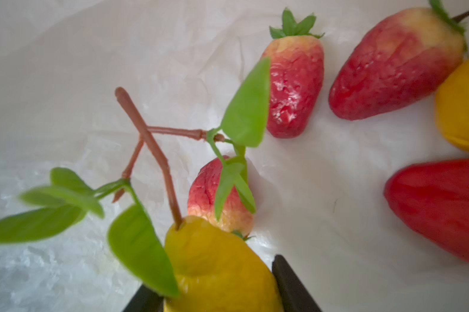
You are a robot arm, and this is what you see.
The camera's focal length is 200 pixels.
Query: As viewed from the wrist camera, by how much is the larger plain red fruit near (449, 210) above or below the gripper's line, in m?
Result: 0.016 metres up
Query: Find the gripper-frame vertical offset from the pointing axis to the yellow lemon near (217, 257).
(A) 0.022 metres up
(B) 0.022 metres down
Result: A
Query: In order to align with the larger plain red fruit near (449, 210), should the arm translate left or right?
(A) right
(B) left
Result: A
Query: What's the z-distance of the larger plain red fruit near (449, 210) from the camera?
(A) 0.103 metres
(B) 0.212 metres
(C) 0.436 metres
(D) 0.898 metres
Result: A
